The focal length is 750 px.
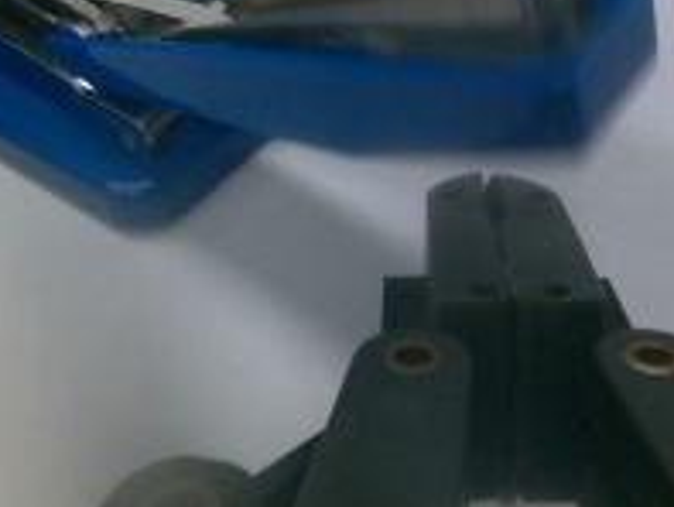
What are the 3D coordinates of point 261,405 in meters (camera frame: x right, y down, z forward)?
(-0.012, 0.026, 0.132)

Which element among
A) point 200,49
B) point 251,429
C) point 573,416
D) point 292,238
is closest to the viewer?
point 573,416

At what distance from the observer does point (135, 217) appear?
152 millimetres

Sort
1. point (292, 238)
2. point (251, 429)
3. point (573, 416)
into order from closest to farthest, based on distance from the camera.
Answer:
point (573, 416) < point (251, 429) < point (292, 238)

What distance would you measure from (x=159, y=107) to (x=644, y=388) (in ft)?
0.373

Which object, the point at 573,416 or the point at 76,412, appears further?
the point at 76,412

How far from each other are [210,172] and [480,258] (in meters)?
0.086

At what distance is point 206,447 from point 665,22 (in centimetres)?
14.9

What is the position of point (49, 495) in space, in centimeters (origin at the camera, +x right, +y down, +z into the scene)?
(-4.5, 3.8, 12.7)

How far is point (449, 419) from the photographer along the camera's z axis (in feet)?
0.201

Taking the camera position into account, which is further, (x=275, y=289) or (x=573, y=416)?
(x=275, y=289)

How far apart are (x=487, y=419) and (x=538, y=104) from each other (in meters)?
0.032

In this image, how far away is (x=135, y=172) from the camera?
151 mm

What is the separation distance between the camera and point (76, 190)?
0.513 ft

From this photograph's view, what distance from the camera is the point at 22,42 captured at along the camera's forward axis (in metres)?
0.160

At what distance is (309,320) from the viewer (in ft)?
0.461

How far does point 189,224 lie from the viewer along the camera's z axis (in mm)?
156

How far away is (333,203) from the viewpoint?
15.5cm

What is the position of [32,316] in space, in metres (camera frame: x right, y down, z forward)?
(-0.056, 0.011, 0.147)

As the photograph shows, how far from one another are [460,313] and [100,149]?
0.103 meters

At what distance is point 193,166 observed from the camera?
0.152 metres

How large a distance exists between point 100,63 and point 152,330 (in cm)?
5.1

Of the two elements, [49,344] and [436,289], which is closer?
[436,289]
